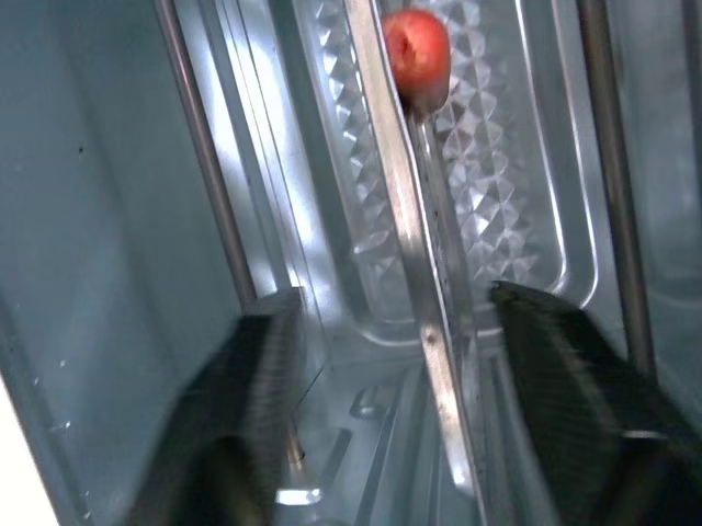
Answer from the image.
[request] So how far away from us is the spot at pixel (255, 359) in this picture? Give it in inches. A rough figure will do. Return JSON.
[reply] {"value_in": 3}
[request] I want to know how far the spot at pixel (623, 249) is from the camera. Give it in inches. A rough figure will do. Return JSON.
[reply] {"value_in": 3}
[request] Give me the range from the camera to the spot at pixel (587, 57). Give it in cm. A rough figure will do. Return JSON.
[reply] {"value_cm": 8}
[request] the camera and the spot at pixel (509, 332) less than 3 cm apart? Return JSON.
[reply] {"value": false}
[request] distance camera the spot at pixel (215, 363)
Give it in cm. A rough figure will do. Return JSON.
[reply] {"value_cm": 7}
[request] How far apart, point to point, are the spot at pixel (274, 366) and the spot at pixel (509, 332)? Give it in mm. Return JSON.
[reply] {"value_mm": 45}
